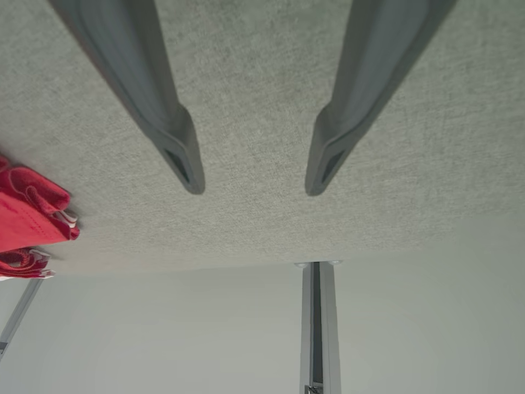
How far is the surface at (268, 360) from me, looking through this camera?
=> 51.8 cm
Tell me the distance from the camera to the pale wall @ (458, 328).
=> 43.5 cm
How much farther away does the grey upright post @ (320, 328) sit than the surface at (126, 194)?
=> 33.1 cm
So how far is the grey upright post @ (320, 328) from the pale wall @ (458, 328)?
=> 22.9 cm
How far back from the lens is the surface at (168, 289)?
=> 70.2 cm
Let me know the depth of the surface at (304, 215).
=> 20.5 cm
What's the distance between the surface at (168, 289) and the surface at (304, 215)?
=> 62.0 cm
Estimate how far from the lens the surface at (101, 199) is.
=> 20.6 cm
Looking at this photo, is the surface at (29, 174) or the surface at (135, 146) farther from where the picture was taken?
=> the surface at (29, 174)
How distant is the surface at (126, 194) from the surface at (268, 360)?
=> 47.1 cm
